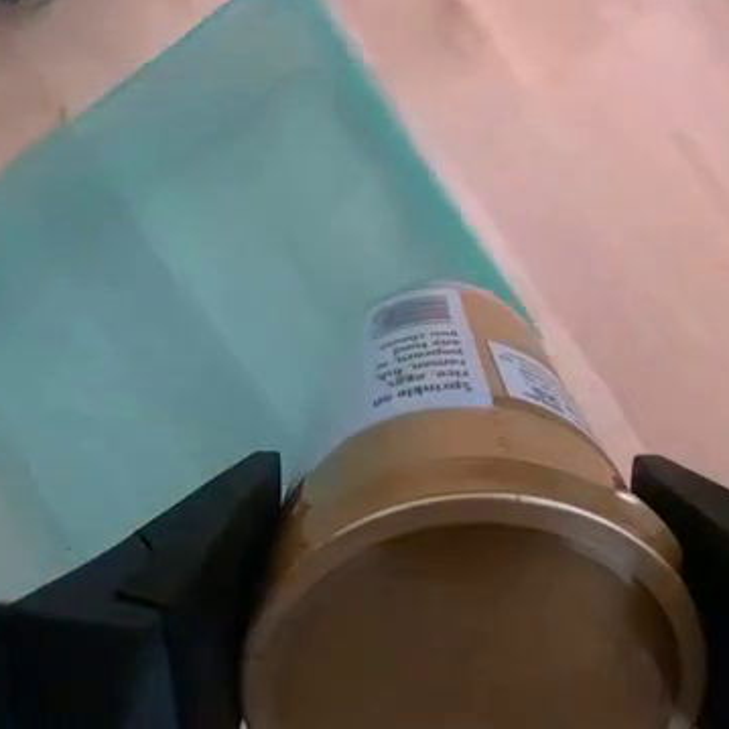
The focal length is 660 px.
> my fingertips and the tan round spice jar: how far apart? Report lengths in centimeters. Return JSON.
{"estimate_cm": 3.3}
